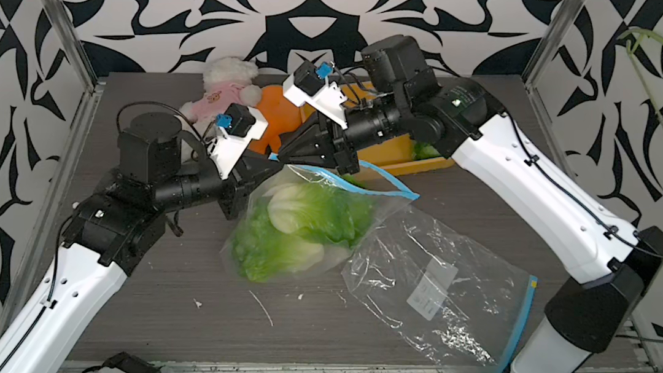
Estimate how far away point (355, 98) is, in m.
0.574
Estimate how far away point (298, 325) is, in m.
0.843
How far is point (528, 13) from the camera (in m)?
1.142
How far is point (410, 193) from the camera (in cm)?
72.2
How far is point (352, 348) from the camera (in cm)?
82.0
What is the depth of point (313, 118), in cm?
62.1
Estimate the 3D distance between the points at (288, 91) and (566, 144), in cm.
91.4
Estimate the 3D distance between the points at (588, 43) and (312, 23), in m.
0.637
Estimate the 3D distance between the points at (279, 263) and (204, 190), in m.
0.288
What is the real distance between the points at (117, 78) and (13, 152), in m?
0.359
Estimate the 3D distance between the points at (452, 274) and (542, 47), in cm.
65.9
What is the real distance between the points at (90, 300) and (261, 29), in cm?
81.6
